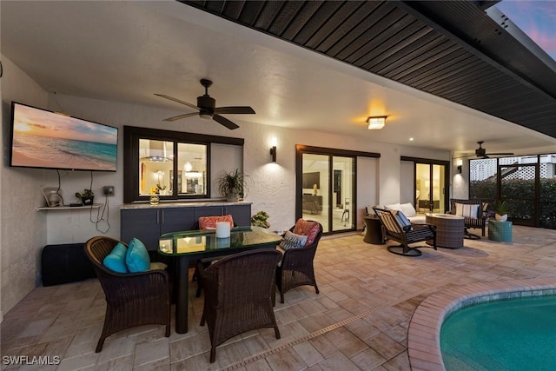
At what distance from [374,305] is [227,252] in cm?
186

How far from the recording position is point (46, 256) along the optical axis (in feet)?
10.1

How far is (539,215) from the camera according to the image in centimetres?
768

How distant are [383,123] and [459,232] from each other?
10.2 ft

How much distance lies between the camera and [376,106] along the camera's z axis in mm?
3766

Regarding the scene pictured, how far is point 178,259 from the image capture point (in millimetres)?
2117

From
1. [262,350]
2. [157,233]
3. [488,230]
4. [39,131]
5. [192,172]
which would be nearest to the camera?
[262,350]

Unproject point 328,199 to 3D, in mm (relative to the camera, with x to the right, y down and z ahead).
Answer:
(1379, 377, 6094)

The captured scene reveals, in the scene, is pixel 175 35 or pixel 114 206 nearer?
pixel 175 35

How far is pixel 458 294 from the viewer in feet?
9.38

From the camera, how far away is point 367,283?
128 inches

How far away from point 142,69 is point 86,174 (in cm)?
209

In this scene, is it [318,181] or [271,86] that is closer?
[271,86]

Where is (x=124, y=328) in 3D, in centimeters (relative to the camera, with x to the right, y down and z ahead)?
(-134, 125, 196)

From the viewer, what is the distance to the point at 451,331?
2.38m

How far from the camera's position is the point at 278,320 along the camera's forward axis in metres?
2.37

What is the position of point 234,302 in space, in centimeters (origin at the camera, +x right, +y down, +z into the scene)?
(-37, 100, 191)

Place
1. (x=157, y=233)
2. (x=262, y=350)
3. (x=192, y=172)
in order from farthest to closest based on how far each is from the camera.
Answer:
(x=192, y=172) → (x=157, y=233) → (x=262, y=350)

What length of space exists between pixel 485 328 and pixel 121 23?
4.66 meters

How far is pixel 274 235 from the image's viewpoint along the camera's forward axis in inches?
116

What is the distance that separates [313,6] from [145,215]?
3566 mm

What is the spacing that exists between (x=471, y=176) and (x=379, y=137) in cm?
632

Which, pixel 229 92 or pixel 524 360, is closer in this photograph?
pixel 524 360
